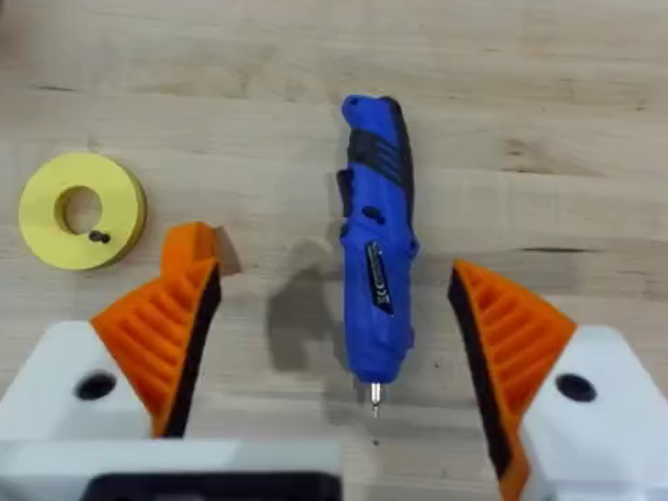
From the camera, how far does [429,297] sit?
1.279 ft

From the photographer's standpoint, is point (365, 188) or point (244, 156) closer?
point (365, 188)

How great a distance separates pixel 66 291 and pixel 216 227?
125mm

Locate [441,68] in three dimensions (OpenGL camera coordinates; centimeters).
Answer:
(8.6, 14.5, -40.4)

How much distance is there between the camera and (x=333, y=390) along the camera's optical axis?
1.258 feet

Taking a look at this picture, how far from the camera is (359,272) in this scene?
350mm

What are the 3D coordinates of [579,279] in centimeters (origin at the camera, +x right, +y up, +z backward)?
(18.7, -2.2, -39.3)

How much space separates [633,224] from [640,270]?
3.6 centimetres

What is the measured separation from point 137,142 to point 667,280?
42.3cm

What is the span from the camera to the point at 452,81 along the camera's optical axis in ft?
1.325

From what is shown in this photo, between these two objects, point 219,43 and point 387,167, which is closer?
point 387,167

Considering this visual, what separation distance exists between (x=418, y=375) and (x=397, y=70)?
238 millimetres

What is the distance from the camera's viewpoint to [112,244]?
0.372 meters

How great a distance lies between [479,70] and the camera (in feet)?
1.329

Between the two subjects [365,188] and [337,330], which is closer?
[365,188]

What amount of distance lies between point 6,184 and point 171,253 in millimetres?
190

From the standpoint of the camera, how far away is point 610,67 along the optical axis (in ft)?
1.335

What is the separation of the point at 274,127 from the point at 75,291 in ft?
0.653

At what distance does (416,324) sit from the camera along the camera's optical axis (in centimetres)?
38.8

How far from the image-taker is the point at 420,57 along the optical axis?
40.5 cm

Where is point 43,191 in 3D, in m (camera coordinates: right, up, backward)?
(-0.217, 0.044, -0.375)
